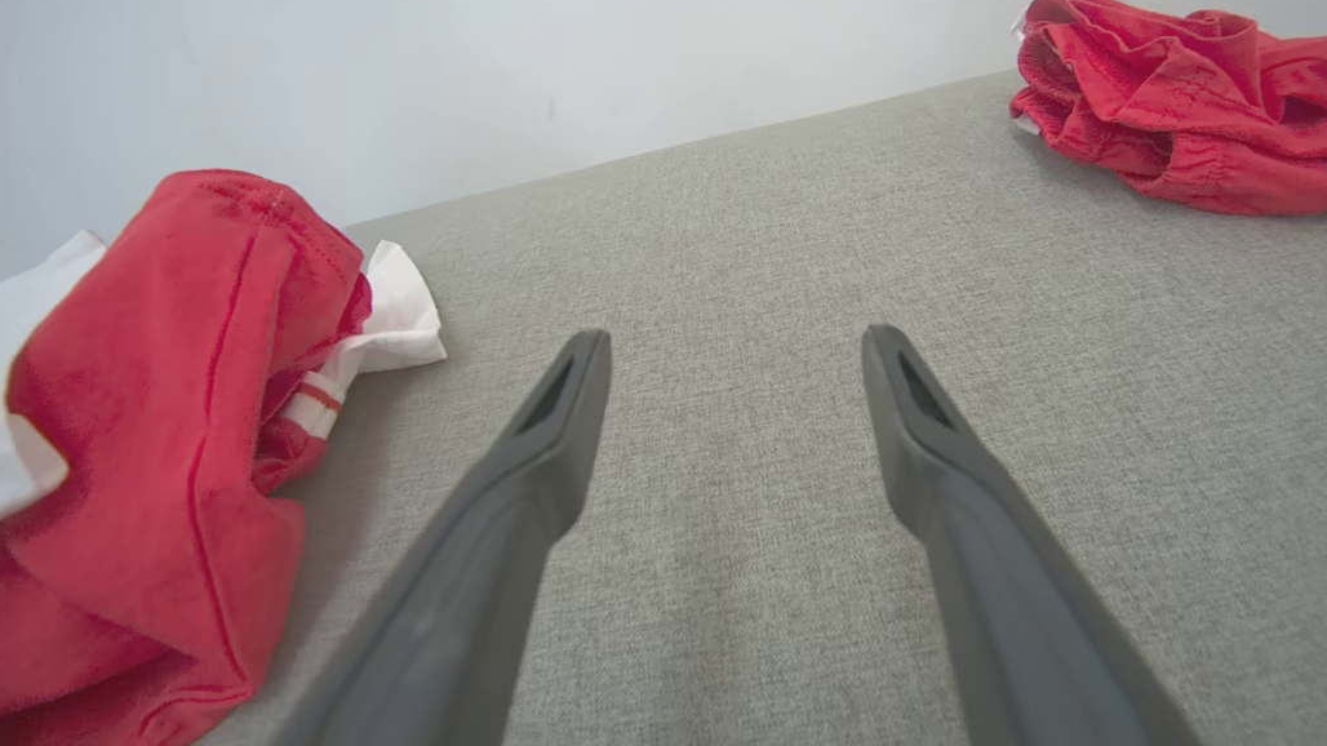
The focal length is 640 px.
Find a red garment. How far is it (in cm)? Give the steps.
Position in the image: (1243, 121)
Opposite edges: (1266, 213), (1295, 39)
Size in the image = √((1295 − 1266)² + (213 − 39)²) = 176 px
Physical size ≈ 6.5 cm
Distance = focal length × physical size ÷ size in the image = 640 × 6.5 ÷ 176 = 23.6 cm
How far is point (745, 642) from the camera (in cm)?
15.1
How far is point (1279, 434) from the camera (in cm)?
16.5
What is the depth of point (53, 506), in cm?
15.0
